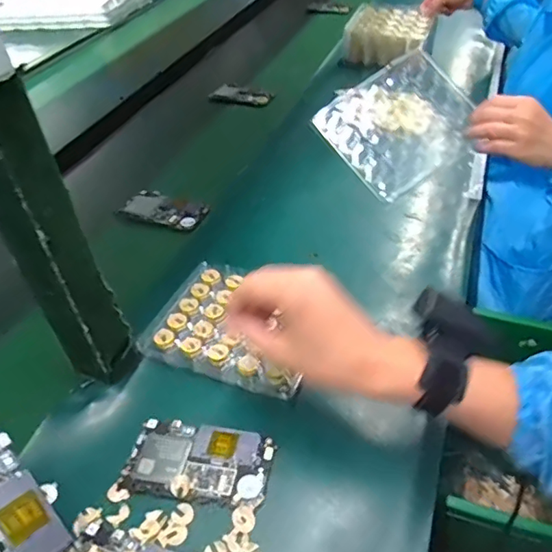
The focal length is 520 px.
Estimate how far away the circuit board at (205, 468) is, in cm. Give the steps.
Opposite edges: (130, 454), (270, 472)
Real size ≈ 12.4 cm
Size in the image = sqrt((270 - 130)^2 + (472 - 454)^2) = 141 px
Distance = focal length * real size / size in the image = 520 * 12.4 / 141 = 45.7 cm
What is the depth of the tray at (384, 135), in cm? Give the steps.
Opposite edges: (350, 168), (450, 78)
Real size ≈ 16.5 cm
Size in the image = sqrt((450 - 350)^2 + (168 - 78)^2) = 135 px
Distance = focal length * real size / size in the image = 520 * 16.5 / 135 = 63.6 cm
